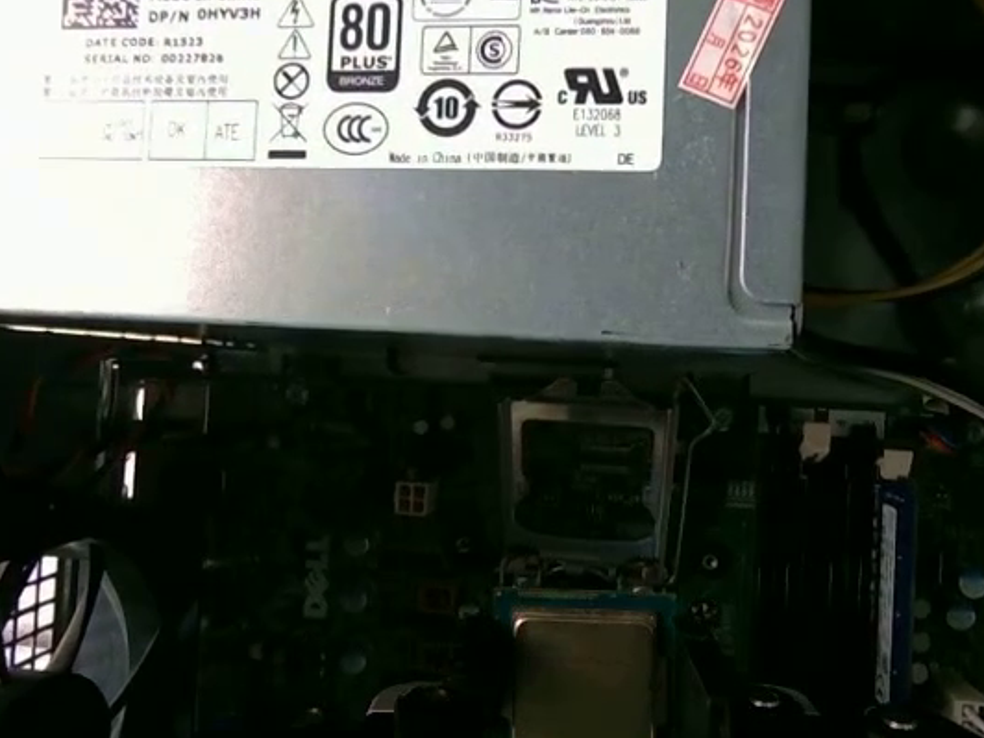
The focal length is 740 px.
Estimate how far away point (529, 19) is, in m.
0.09
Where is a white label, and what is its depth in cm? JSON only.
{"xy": [474, 36], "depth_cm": 8.5}
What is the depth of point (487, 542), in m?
0.22
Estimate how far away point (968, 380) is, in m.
0.22
